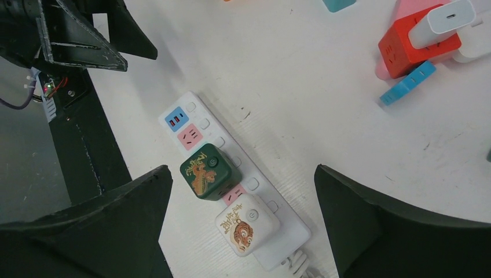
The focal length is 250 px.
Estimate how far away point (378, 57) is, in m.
0.39
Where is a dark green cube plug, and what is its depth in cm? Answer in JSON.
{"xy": [210, 173], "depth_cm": 31.4}
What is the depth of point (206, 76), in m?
0.46
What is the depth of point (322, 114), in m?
0.39
